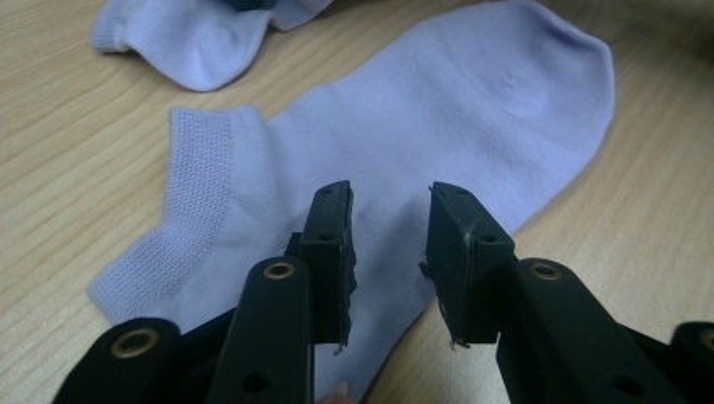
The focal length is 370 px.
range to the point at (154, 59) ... 5.2 inches
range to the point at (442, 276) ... 3.4 inches
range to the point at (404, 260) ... 3.9 inches
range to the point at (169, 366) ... 2.1 inches
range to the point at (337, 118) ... 5.2 inches
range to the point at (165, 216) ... 4.2 inches
